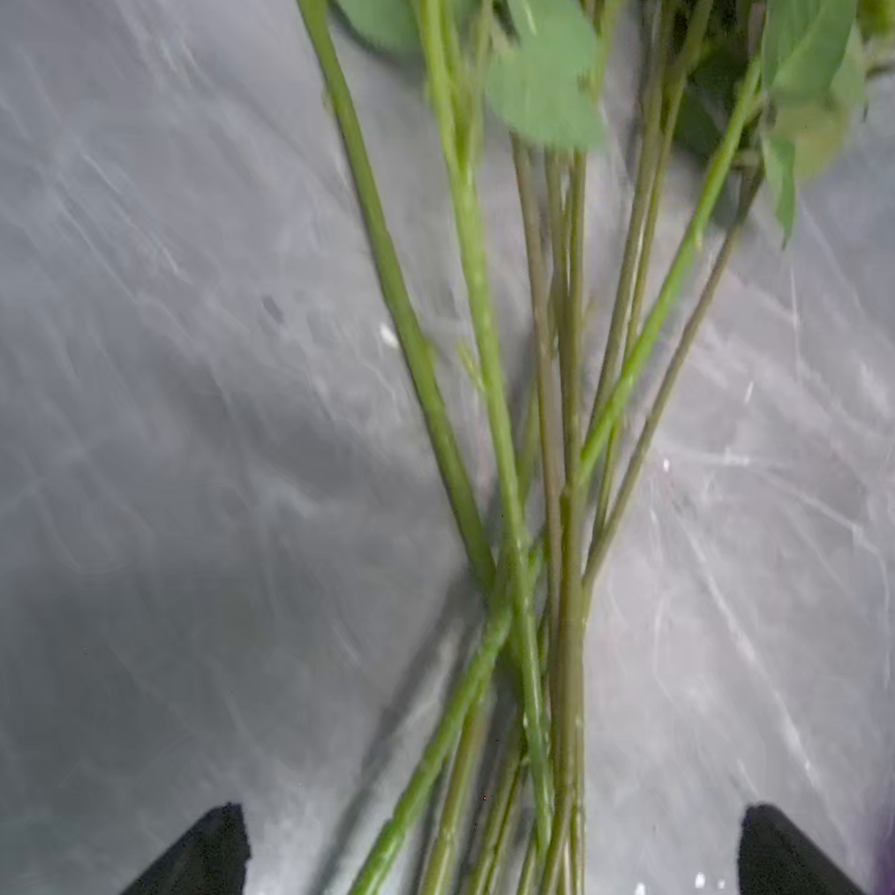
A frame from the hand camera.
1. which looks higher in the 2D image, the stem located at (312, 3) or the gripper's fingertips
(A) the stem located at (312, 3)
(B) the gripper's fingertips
A
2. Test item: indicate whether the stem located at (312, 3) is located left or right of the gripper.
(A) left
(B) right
A
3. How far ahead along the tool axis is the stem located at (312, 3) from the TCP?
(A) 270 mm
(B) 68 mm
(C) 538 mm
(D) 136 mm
D
